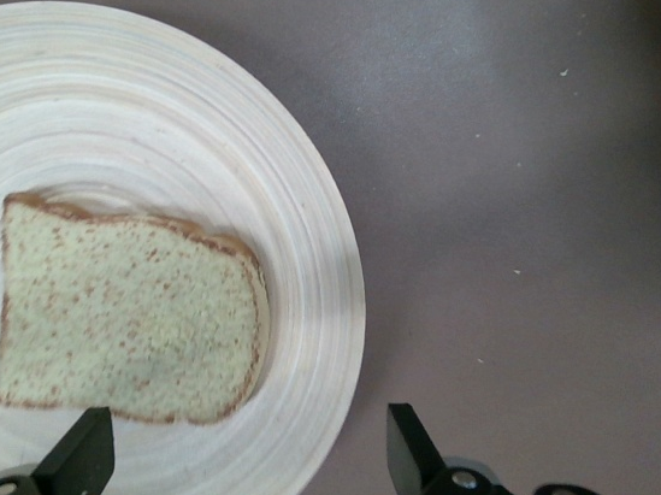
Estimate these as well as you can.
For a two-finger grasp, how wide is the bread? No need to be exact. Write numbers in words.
Fourteen centimetres.

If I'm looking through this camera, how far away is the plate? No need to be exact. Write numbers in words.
Twenty-three centimetres.

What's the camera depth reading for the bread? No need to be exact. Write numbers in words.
Twenty-five centimetres.

